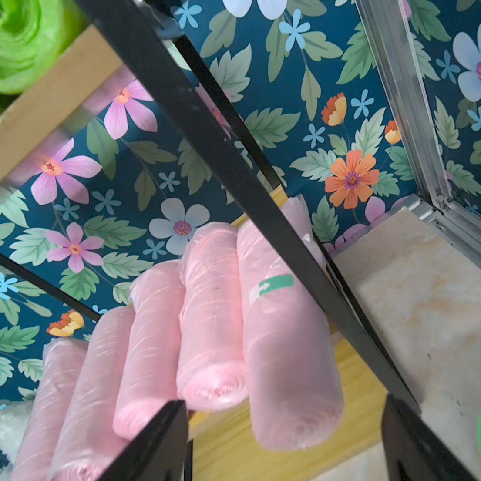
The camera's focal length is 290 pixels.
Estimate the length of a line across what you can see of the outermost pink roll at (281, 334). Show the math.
True span ≈ 4.6 cm
Edge pixels: (242, 339), (329, 329)
Span in pixels = sqrt((329 - 242)^2 + (339 - 329)^2) = 88 px
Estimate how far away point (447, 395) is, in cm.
28.0
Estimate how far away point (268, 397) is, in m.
0.131
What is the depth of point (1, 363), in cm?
48.4
